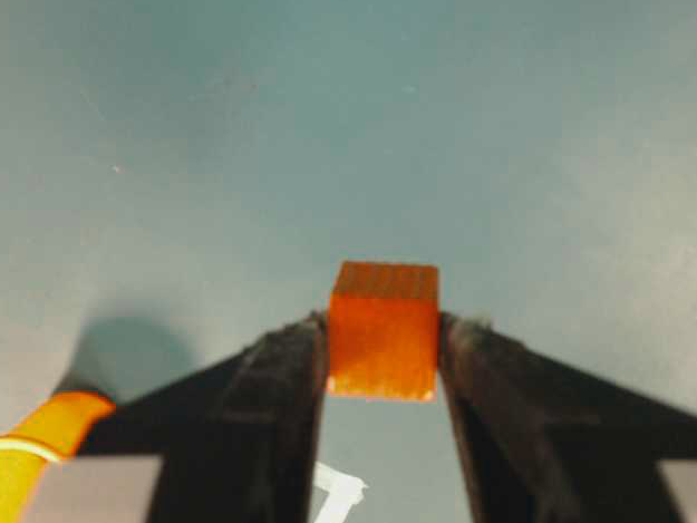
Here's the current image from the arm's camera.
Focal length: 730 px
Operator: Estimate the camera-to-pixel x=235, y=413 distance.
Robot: 0.090 m
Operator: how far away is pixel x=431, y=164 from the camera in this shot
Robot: 0.276 m
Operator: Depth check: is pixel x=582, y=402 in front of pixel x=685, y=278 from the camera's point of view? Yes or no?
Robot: yes
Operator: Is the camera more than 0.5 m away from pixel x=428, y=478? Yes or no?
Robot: no
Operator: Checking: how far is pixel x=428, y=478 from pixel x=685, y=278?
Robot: 0.135 m
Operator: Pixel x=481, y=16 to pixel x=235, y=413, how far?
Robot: 0.209 m
